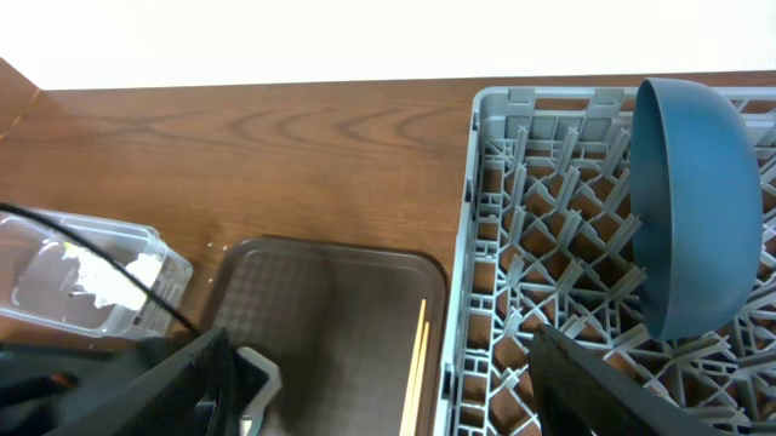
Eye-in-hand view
The lateral shift required before the jaws line up with the blue plate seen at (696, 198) is 0.174 m to the right.
Only counting the approach direction, the blue plate is forward of the fingertip plane by 0.132 m.
